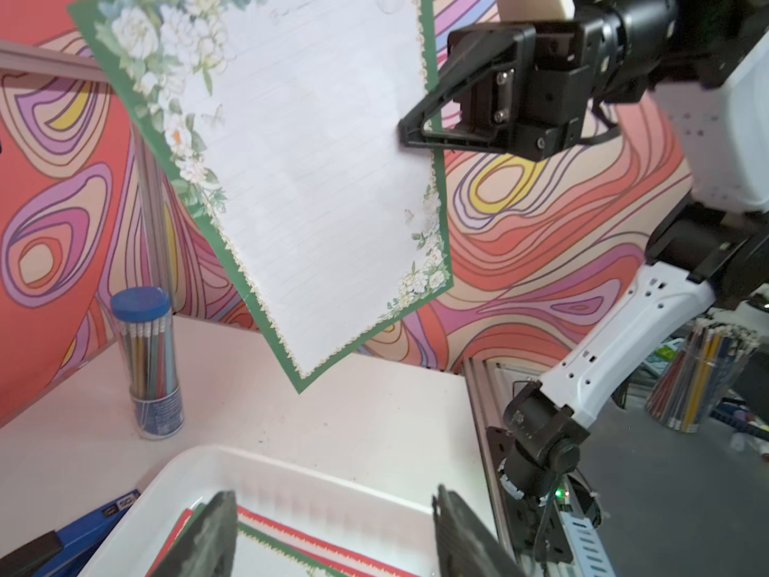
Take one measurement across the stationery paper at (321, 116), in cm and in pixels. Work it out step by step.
Actual span ≈ 17.3 cm
Endpoints: (182, 200), (433, 50)
Apparent span = √((433 - 182)² + (200 - 50)²) = 292 px
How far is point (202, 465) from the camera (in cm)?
44.1
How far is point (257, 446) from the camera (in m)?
0.53
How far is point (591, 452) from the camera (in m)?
0.58
